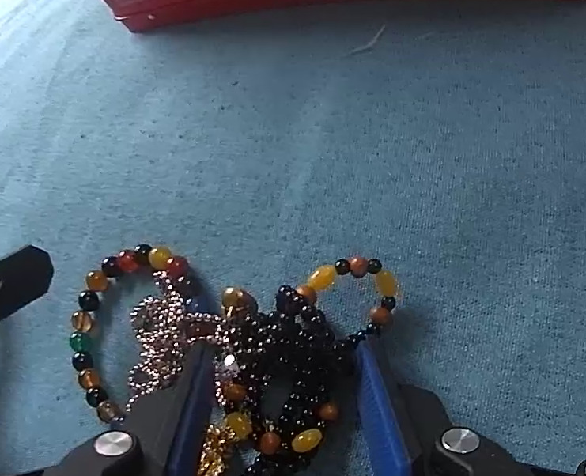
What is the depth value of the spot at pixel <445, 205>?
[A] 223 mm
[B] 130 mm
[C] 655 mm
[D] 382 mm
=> B
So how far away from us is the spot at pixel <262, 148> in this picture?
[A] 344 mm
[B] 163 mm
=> B
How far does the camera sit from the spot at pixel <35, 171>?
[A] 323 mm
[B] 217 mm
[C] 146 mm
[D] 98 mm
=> B
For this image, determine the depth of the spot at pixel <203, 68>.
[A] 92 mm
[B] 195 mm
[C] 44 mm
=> B
